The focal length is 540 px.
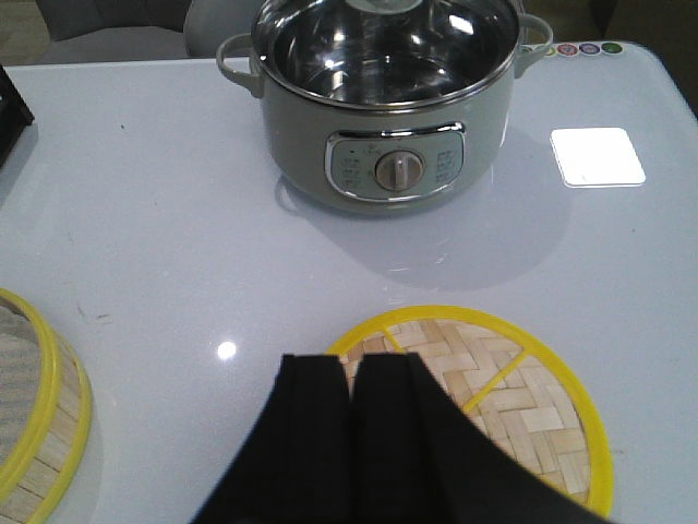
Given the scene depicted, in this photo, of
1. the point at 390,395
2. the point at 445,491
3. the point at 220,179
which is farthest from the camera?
the point at 220,179

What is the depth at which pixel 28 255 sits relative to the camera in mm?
524

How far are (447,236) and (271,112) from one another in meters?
0.202

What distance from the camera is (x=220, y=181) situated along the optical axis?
57.9cm

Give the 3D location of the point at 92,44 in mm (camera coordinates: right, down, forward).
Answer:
(-602, -487, 1288)

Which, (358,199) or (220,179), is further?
(220,179)

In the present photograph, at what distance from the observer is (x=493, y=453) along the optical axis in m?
0.080

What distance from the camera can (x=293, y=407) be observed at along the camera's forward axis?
0.094 meters

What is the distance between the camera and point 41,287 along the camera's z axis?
0.500 m

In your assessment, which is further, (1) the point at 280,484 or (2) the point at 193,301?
(2) the point at 193,301

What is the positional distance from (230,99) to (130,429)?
1.346 ft

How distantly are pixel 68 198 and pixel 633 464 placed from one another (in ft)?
1.868

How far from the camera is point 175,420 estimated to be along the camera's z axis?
0.417 meters

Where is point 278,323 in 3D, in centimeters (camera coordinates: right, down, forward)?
(-5.8, 6.4, 46.7)

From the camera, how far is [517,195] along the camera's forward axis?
54.9cm

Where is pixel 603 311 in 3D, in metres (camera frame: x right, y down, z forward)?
(0.220, 0.053, 0.462)

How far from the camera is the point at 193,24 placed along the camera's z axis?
2.443 ft

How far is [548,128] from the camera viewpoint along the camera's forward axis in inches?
24.05

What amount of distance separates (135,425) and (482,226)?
1.156ft

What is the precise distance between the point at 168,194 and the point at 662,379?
485 millimetres

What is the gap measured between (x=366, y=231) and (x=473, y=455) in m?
0.452

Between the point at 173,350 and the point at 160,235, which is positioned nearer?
the point at 173,350

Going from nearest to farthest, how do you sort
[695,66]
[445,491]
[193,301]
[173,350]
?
[445,491], [173,350], [193,301], [695,66]
